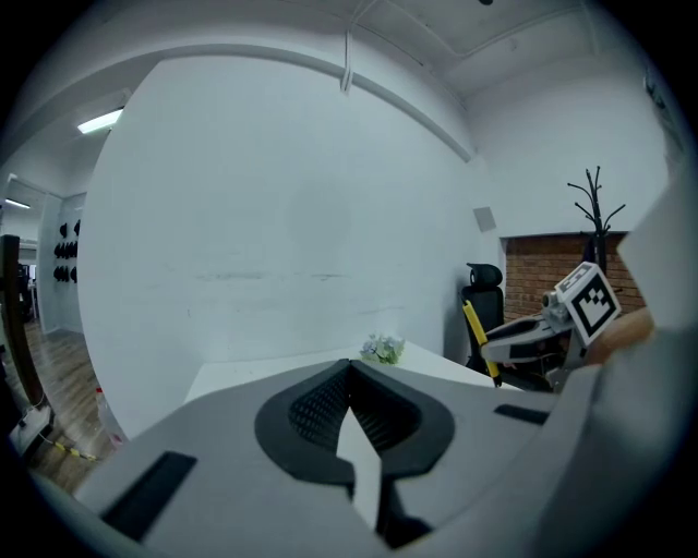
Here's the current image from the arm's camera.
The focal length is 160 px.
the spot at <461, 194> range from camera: 107.5 cm.
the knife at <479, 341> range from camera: 19.7 cm.
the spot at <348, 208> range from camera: 62.4 cm.
